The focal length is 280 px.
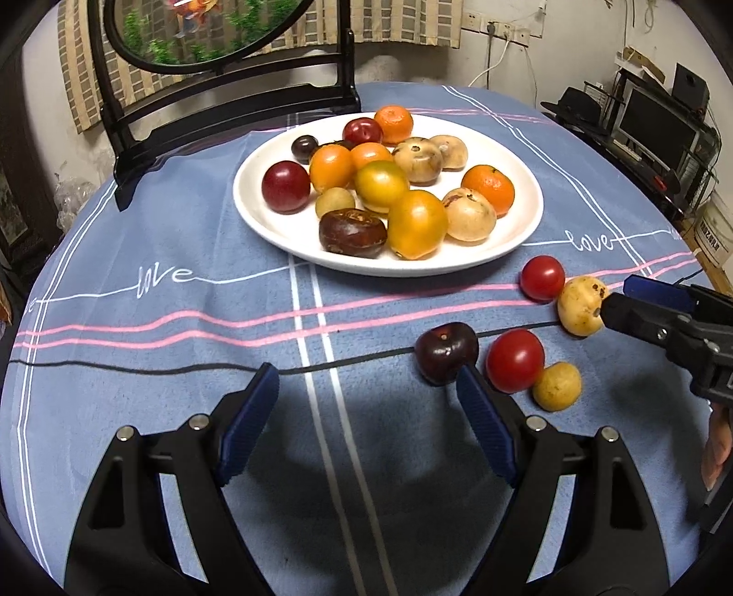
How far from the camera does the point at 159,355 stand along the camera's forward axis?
13.7 centimetres

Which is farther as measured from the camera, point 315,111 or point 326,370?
point 315,111

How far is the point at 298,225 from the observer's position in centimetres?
19.7

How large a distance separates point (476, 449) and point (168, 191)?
366 mm

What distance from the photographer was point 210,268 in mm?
180

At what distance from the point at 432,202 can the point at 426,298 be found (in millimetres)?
57

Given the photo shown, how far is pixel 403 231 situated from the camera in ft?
0.505

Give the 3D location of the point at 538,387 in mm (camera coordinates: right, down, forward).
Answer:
(88, 49, 118)

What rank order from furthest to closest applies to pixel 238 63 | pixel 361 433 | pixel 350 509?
pixel 238 63, pixel 361 433, pixel 350 509

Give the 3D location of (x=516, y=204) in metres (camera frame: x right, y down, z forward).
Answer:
(0.122, -0.069, 0.197)

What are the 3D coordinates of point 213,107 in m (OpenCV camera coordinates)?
(-0.207, -0.248, 0.281)

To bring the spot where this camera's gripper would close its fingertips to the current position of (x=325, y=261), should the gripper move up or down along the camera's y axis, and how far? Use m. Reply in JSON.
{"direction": "up", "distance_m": 0.049}

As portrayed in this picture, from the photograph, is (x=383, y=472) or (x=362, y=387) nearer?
(x=383, y=472)

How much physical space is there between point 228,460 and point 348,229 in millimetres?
127

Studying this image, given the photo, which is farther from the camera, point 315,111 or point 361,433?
point 315,111

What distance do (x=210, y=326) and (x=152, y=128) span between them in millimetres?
1100

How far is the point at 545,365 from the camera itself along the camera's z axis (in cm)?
13.4

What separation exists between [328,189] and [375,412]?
15.0cm

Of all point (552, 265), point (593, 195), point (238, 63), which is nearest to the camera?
point (552, 265)

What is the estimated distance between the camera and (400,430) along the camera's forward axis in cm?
12.0

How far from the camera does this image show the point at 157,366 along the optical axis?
0.133m

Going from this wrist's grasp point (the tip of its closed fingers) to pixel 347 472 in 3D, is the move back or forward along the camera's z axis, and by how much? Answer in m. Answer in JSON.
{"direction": "back", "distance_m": 0.023}

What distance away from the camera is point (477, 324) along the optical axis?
153 mm

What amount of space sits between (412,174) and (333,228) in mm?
104

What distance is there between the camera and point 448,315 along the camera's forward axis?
0.517 feet

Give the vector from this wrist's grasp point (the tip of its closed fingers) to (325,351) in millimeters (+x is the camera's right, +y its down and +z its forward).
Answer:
(-21, -3, 13)

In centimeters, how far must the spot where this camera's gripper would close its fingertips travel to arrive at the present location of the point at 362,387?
1.4
